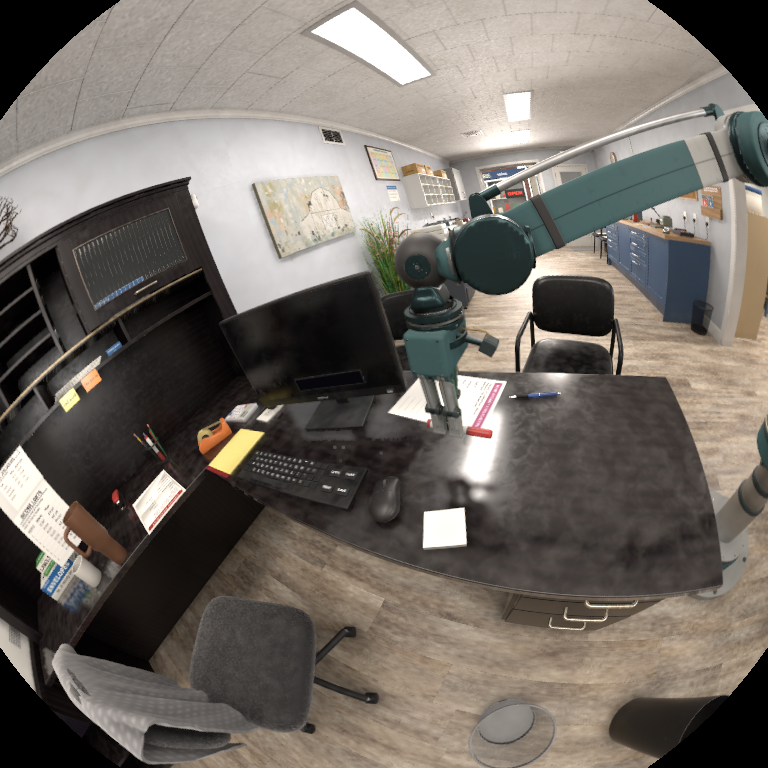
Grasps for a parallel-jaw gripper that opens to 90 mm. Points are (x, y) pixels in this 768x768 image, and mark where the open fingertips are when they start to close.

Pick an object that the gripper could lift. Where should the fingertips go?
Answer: [[364, 513], [407, 511]]

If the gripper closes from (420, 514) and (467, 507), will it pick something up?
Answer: No

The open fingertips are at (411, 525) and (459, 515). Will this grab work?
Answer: No

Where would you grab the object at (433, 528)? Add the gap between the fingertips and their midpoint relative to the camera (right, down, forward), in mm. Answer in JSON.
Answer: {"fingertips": [[420, 530], [469, 525]], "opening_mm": 90, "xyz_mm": [110, 261, 454]}

